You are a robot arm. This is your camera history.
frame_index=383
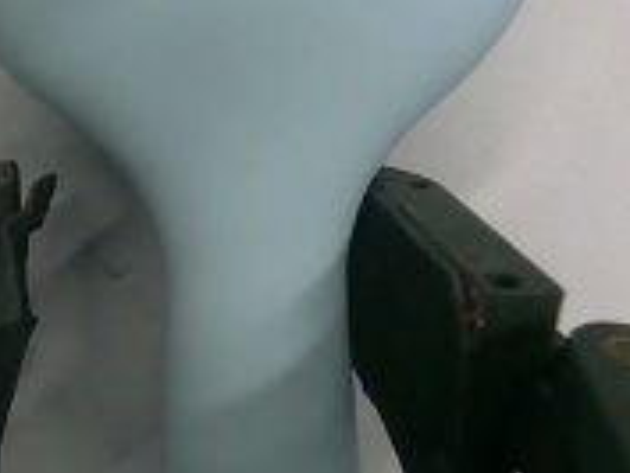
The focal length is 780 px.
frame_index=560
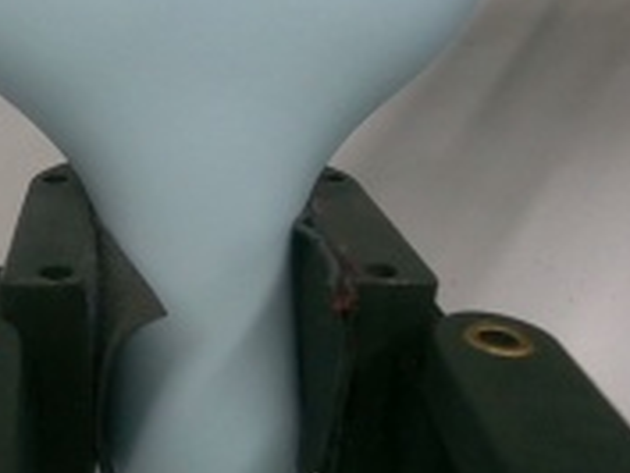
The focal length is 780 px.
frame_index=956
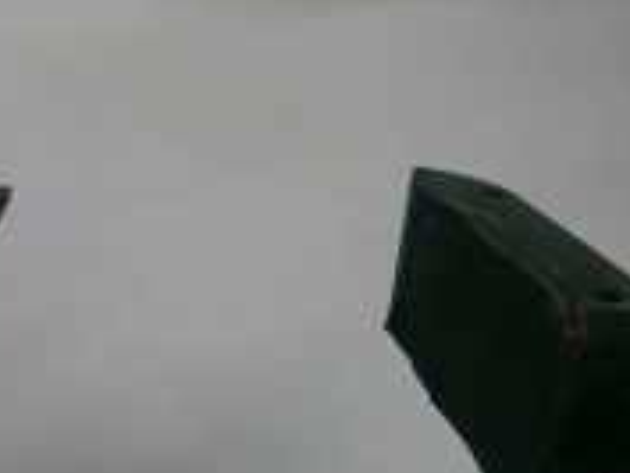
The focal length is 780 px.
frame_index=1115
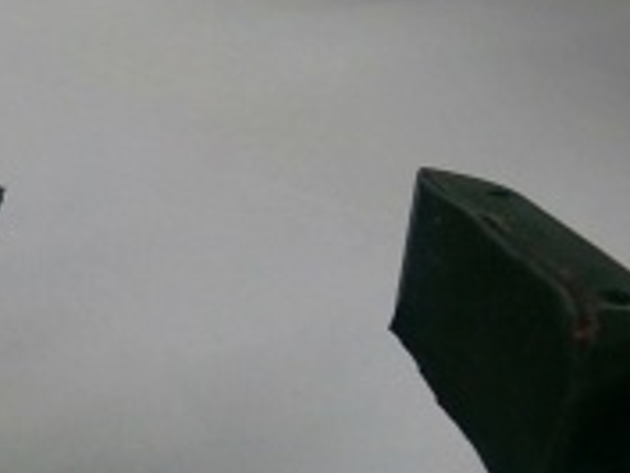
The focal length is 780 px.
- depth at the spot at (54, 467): 13cm
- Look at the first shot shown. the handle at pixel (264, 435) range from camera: 8cm
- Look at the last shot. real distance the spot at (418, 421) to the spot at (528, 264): 9cm
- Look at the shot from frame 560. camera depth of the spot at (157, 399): 9cm
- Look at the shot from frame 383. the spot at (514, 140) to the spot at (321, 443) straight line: 6cm
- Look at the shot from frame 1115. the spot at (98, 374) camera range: 15cm
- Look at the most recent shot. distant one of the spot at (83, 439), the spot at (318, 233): the spot at (318, 233)
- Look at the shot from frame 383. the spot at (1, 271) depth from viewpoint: 8cm
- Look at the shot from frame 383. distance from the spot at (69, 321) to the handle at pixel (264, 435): 4cm
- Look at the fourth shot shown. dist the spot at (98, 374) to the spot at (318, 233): 7cm
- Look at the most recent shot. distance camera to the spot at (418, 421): 17cm
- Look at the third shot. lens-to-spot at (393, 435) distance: 17cm
